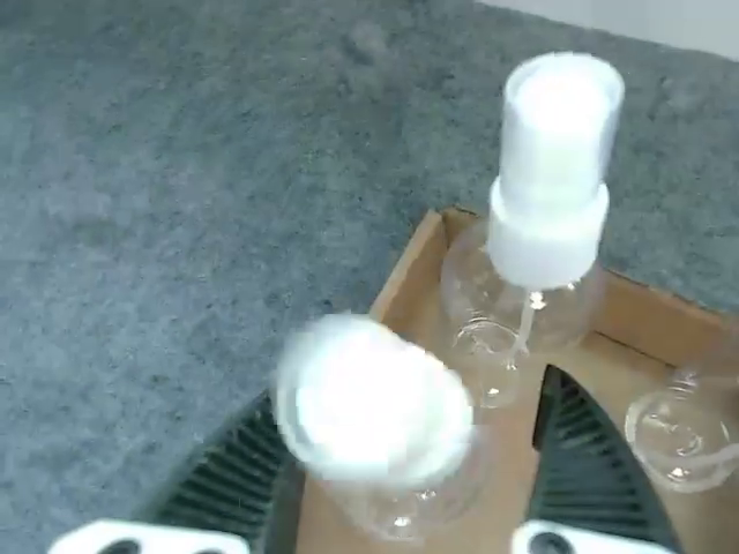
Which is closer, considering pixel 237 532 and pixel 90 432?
pixel 237 532

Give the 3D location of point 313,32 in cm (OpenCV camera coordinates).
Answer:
(-3.9, -13.8, 29.4)

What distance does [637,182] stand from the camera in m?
0.238

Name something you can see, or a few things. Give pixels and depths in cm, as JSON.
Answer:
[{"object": "tall capped bottle", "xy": [543, 230], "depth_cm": 9.8}]

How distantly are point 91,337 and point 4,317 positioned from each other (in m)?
0.046

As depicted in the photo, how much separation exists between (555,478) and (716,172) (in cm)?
21.1

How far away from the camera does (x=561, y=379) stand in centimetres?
11.1

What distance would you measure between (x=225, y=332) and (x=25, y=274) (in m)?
0.105

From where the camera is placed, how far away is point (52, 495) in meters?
0.202

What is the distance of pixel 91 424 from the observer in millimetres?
212

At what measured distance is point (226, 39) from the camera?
297mm

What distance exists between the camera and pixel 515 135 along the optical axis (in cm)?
8.7

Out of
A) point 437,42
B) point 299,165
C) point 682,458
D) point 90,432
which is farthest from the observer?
point 437,42

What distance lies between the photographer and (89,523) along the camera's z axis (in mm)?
196

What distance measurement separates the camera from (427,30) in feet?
0.945

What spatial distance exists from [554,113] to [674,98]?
21.6 centimetres

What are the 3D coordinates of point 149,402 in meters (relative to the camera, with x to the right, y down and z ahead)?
(-0.095, 0.051, 0.214)

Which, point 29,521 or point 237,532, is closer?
point 237,532
